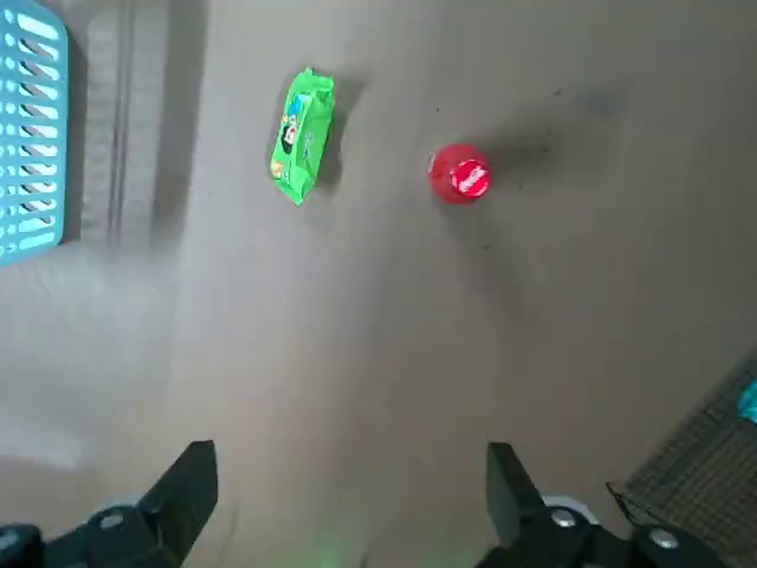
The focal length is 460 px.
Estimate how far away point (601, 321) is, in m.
0.52
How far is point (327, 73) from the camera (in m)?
0.47
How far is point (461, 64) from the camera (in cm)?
46.4
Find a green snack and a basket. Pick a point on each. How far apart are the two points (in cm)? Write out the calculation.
Green snack: at (305, 121), depth ≈ 44.3 cm
Basket: at (32, 34), depth ≈ 42.8 cm
Offset across the image ≈ 26.4 cm
Depth offset = 44.3 − 42.8 = 1.5 cm
Straight-line distance = √(offset across the image² + depth offset²) = √(26.4² + 1.5²) = 26.4 cm
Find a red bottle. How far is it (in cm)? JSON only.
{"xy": [458, 168], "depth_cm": 31.7}
